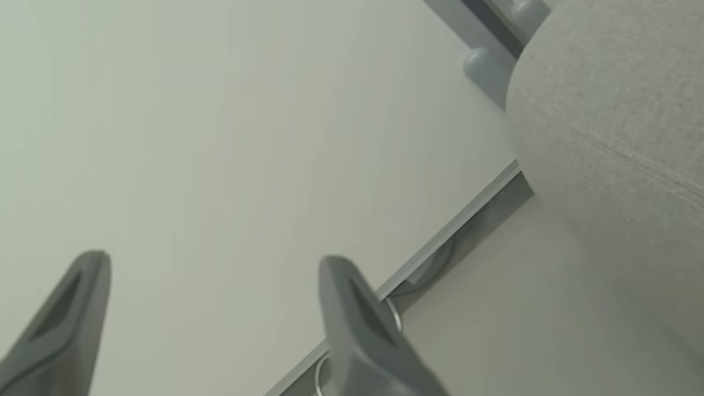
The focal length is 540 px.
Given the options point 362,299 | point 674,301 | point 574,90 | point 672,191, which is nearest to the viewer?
point 362,299

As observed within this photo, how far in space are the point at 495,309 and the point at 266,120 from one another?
404mm

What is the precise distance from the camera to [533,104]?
1.397 feet

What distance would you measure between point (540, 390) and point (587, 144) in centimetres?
40.0

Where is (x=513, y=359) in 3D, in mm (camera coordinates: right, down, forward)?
(197, 203, 711)

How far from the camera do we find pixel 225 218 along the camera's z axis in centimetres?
74.6

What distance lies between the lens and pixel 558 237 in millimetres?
786

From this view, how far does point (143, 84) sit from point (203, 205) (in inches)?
7.29

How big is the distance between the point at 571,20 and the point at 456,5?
0.326 meters

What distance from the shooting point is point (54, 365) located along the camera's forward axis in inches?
2.73

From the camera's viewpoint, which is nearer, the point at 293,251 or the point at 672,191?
the point at 672,191

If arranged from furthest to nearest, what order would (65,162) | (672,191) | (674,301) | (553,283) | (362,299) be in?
(553,283)
(65,162)
(674,301)
(672,191)
(362,299)

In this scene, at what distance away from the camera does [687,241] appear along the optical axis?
0.947 feet

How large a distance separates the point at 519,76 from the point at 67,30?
1.647ft

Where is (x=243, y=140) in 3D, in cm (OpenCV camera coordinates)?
(-14.5, -7.9, 71.2)

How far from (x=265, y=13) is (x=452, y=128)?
299 mm

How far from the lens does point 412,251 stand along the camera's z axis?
2.769 ft

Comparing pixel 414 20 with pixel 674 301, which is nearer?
pixel 674 301

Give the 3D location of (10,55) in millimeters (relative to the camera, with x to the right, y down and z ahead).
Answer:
(-418, -182, 593)

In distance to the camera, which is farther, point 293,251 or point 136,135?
point 293,251

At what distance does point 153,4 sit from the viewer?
2.037ft

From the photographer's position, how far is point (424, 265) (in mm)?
940

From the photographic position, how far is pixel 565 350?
67.2 cm
